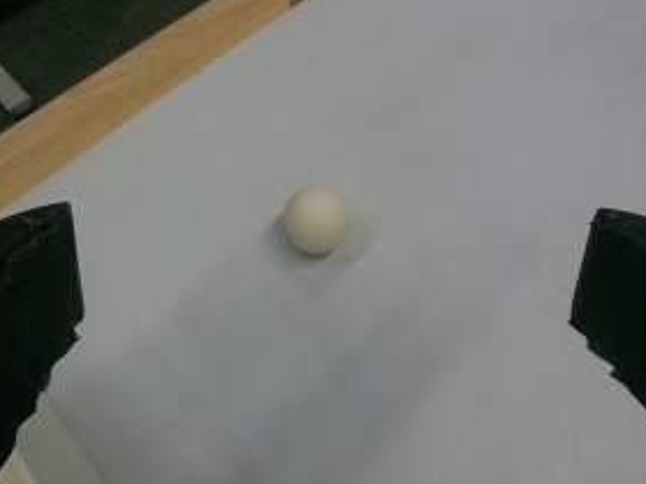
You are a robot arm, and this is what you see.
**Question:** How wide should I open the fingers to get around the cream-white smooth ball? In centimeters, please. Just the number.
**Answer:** 3.8

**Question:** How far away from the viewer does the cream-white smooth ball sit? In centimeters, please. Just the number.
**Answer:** 27.9

